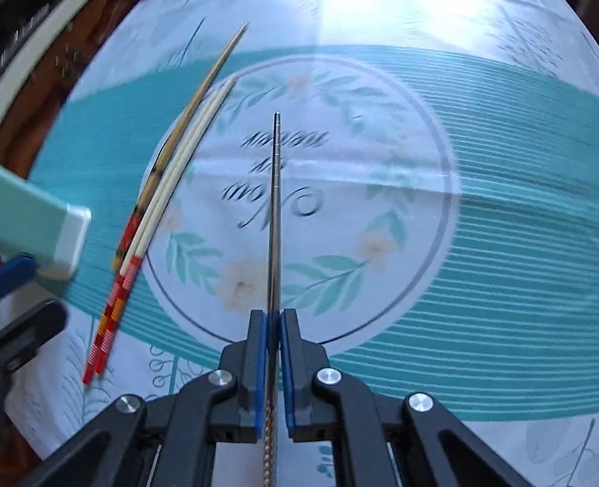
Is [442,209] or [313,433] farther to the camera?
[442,209]

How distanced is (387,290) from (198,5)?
15.13 inches

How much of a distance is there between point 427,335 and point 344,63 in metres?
0.19

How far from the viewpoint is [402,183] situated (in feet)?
0.52

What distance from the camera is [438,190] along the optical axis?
0.15 m

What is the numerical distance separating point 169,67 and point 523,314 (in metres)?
0.34

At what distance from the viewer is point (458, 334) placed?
5.10 inches

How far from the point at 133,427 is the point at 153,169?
0.19 meters

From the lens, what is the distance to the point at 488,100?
15.7 centimetres

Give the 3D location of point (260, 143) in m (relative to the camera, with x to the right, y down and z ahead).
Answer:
(-0.025, -0.064, 0.185)

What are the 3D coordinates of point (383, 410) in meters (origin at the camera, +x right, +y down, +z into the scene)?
(0.024, 0.045, 0.070)

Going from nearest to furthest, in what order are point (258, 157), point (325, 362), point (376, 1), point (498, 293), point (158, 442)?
point (158, 442), point (325, 362), point (498, 293), point (258, 157), point (376, 1)

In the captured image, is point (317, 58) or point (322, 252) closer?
point (322, 252)

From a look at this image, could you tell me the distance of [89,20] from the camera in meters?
0.38

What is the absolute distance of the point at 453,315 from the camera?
13.3cm

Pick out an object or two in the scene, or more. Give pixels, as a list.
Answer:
- metal chopstick (277,197)
- holder (12,207)

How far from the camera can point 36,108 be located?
1.119 ft

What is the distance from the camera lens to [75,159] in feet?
0.79
